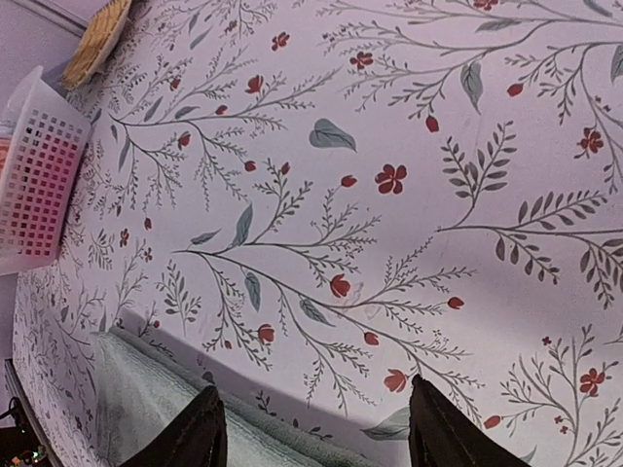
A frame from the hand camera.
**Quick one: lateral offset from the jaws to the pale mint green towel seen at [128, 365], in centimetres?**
left: 14.2 centimetres

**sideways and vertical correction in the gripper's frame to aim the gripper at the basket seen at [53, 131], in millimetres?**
left: 295 millimetres / up: 68 millimetres

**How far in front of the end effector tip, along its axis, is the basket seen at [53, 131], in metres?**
0.245 metres

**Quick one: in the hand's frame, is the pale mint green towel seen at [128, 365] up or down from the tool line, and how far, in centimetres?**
down: 9.6 centimetres

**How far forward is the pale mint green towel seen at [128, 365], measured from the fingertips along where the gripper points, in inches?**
3.5 inches

